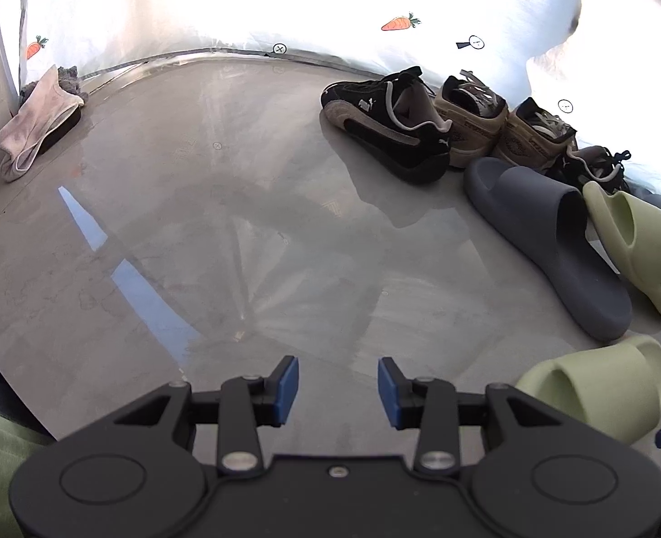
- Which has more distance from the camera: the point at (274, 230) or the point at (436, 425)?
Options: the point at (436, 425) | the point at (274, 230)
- the point at (274, 230)
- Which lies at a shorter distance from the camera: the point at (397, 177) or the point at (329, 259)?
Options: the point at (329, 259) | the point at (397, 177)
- the point at (329, 259)
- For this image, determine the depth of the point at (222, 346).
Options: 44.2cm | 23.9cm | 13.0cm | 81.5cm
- 23.9cm
